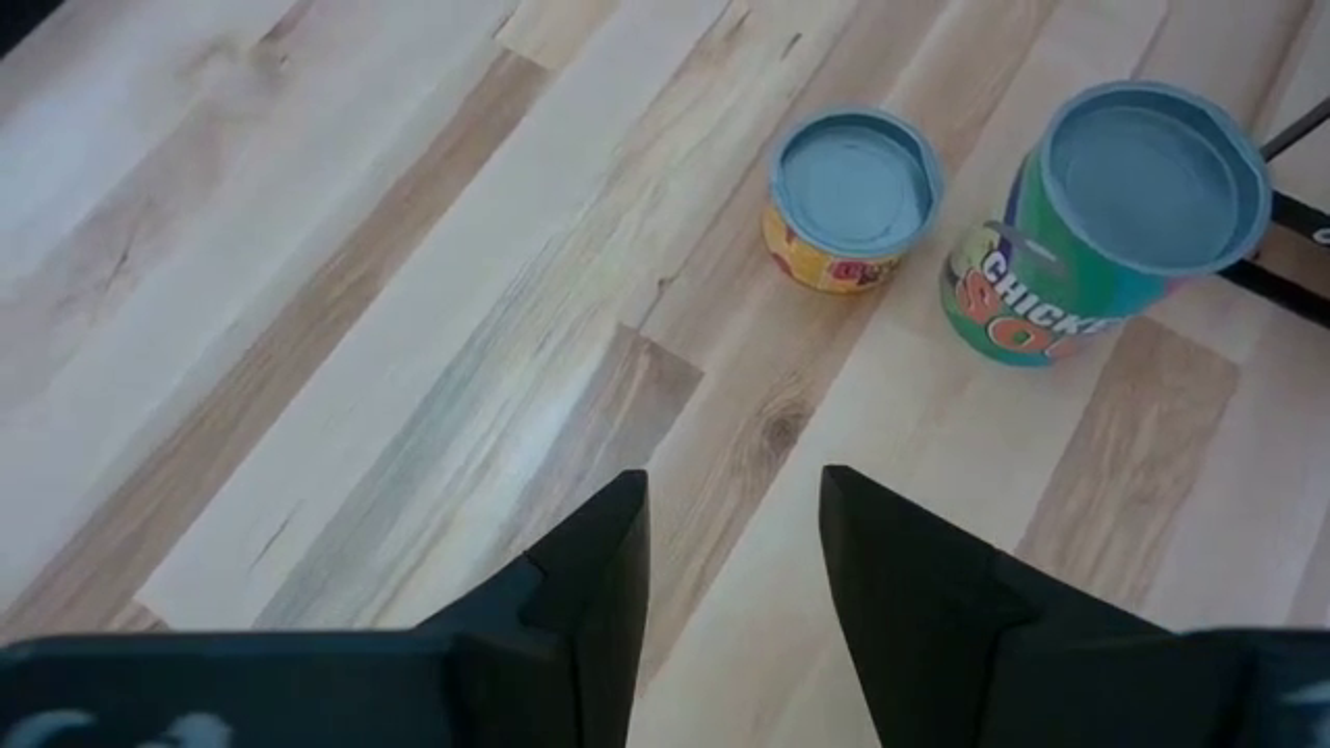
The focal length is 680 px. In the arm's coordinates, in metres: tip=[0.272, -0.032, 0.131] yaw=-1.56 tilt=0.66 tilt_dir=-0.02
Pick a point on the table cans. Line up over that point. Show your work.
Table cans: pixel (853, 198)
Going straight down, the gripper lands at: (693, 553)
Gap right in the image ≈ 0.061 m
Gap up in the image ≈ 0.128 m
Image right, in the arm's axes = (cos(yaw), sin(yaw)) = (cos(-1.56), sin(-1.56)) = (0.011, -1.000)
Image up, in the arm's axes = (-sin(yaw), cos(yaw)) = (1.000, 0.011)
Move = gap right × image right + gap up × image up = 0.061 × (0.011, -1.000) + 0.128 × (1.000, 0.011) = (0.129, -0.060) m
New position = tip + move = (0.272, -0.032) + (0.129, -0.060) = (0.401, -0.092) m
Distance to move = √(0.129² + (-0.060)²) = 0.142 m
Lined up to begin with (within 0.02 m)? 0.142 ≥ 0.02, so no
